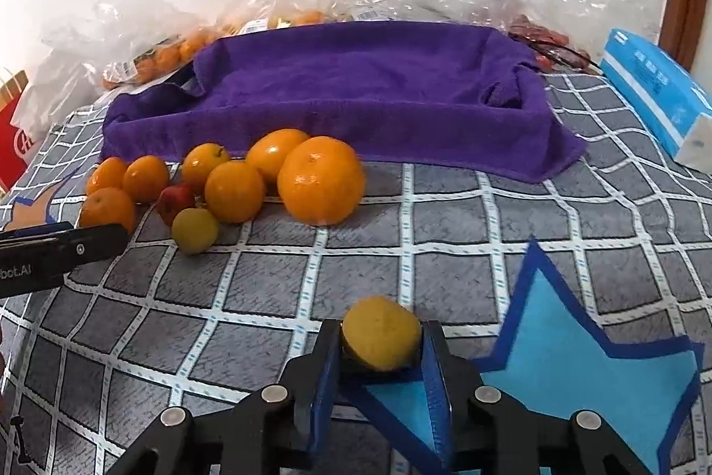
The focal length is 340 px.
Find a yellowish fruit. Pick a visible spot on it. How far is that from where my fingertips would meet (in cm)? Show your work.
Where the fingertips would meet: pixel (383, 338), depth ≈ 12.9 cm
Yellowish fruit: pixel (382, 333), depth ≈ 10.5 cm
Forward = object depth − fingertip depth = 10.5 − 12.9 = -2.4 cm
Right of the fingertips ≈ -0.1 cm
Down from the fingertips ≈ -0.9 cm
Straight-line distance = √(forward² + right² + down²) = √((-2.4)² + (-0.1)² + (-0.9)²) = 2.6 cm
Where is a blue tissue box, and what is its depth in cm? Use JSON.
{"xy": [632, 55], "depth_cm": 21.6}
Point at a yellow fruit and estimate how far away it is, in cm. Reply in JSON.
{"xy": [205, 157], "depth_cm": 17.4}
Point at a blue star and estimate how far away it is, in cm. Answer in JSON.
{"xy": [553, 357], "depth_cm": 11.5}
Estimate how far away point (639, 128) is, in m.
0.206
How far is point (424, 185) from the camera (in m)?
0.183
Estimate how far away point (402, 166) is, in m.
0.194
